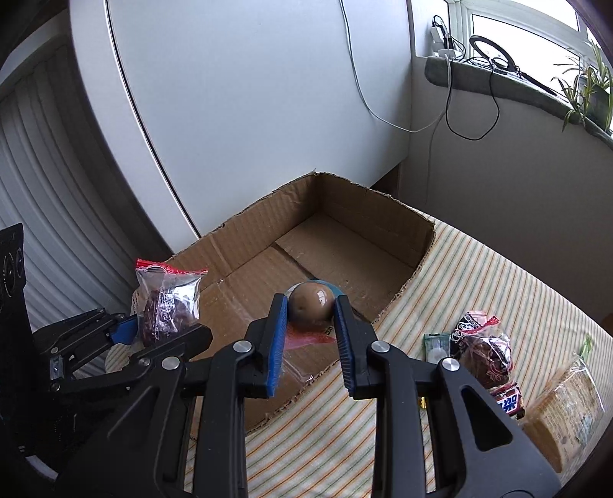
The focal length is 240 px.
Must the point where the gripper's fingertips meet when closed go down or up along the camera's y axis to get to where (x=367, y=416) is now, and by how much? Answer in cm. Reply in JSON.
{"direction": "down", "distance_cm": 10.2}

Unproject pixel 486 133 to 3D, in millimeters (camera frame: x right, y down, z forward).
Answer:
(438, -265, 410)

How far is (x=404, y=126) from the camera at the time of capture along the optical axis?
0.548m

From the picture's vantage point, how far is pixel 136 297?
0.578ft

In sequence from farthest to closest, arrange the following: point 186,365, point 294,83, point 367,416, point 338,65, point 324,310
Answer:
point 338,65 → point 294,83 → point 367,416 → point 324,310 → point 186,365

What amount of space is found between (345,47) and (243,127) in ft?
0.776

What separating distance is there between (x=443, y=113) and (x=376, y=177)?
25.7cm

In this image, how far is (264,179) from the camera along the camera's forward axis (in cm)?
32.3

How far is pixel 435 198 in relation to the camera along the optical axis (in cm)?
64.1

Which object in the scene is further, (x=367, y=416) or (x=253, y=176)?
(x=253, y=176)

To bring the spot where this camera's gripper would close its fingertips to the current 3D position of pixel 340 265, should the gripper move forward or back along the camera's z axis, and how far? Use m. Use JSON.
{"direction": "forward", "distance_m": 0.119}

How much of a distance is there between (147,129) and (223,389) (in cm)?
23.8

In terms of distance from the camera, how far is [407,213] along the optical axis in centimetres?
21.0

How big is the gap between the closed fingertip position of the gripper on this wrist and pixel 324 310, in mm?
17

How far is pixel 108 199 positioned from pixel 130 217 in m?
0.052

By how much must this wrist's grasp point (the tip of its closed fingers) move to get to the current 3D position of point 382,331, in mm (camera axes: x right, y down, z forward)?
(66, 45, 68)

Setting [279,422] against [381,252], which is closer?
[279,422]

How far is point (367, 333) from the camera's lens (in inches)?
3.40

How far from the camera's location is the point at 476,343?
14.8cm

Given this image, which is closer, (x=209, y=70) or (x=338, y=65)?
(x=209, y=70)

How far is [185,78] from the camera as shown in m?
0.175

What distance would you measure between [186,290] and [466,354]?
0.737 ft

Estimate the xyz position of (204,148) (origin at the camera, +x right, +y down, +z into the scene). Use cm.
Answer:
(-11.9, -10.6, 23.5)

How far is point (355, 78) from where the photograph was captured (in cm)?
34.6

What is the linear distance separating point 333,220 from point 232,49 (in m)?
0.247

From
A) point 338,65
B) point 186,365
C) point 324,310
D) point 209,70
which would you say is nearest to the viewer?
point 186,365

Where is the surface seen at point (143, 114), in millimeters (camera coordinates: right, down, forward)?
(-162, -124, 164)
